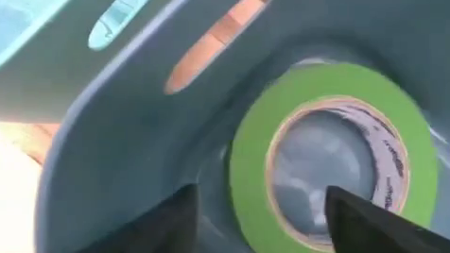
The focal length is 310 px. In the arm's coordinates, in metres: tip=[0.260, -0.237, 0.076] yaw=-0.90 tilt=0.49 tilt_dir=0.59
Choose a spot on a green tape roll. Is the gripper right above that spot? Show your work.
Green tape roll: pixel (252, 162)
Spot straight below the gripper: (250, 193)
Offset right in the picture ≈ 0.001 m
Offset up in the picture ≈ 0.016 m
Picture right, in the arm's axes = (cos(yaw), sin(yaw)) = (cos(-0.90), sin(-0.90)) = (0.622, -0.783)
Picture up, in the arm's axes = (-sin(yaw), cos(yaw)) = (0.783, 0.622)
Move = offset right × picture right + offset up × picture up = 0.001 × (0.622, -0.783) + 0.016 × (0.783, 0.622) = (0.013, 0.009) m
Target = tip + move = (0.260, -0.237) + (0.013, 0.009) = (0.273, -0.228) m
Length of the move = √(0.013² + 0.009²) = 0.016 m
Lined up (within 0.02 m)? 0.016 < 0.02, so yes
